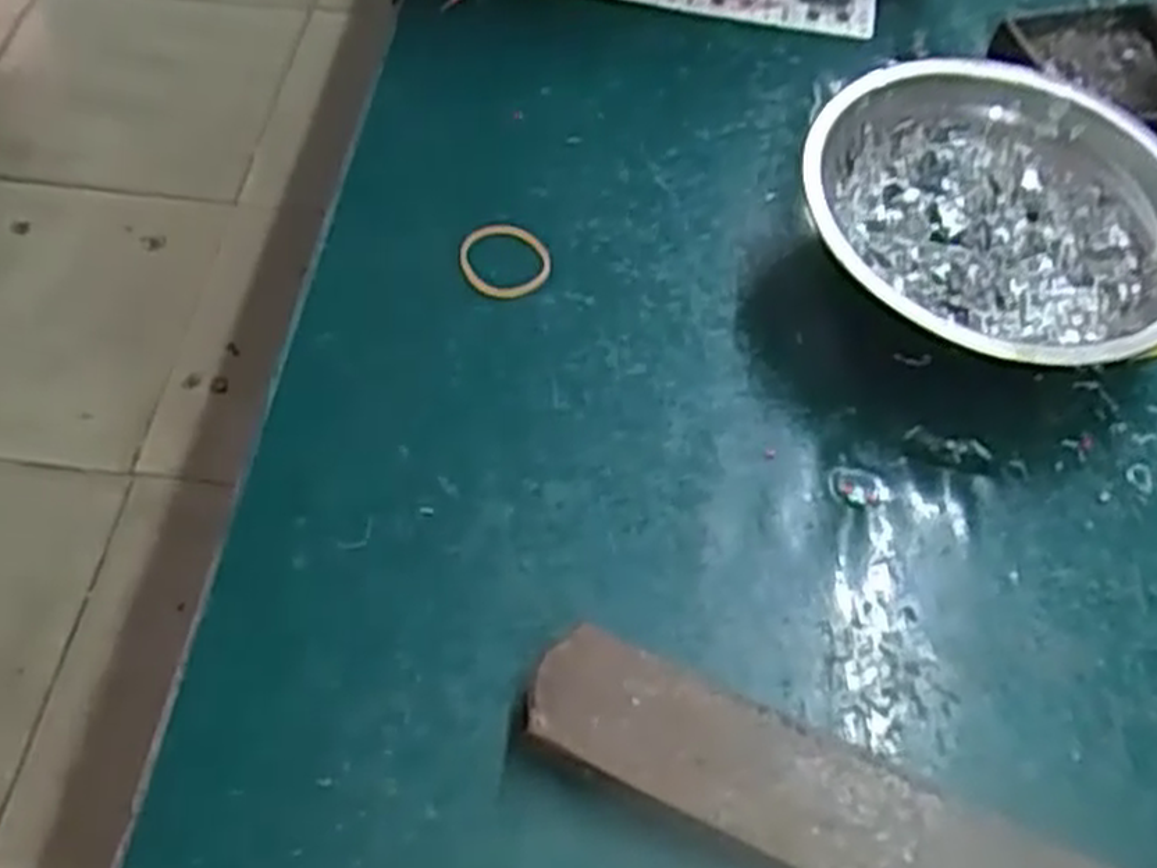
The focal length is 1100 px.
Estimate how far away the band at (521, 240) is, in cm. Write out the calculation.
Edge pixels: (457, 263), (552, 263)
True span ≈ 3.2 cm
Apparent span = 552 - 457 = 95 px
Distance from the camera = focal length × true span / apparent span = 1100 × 3.2 / 95 = 37.1 cm
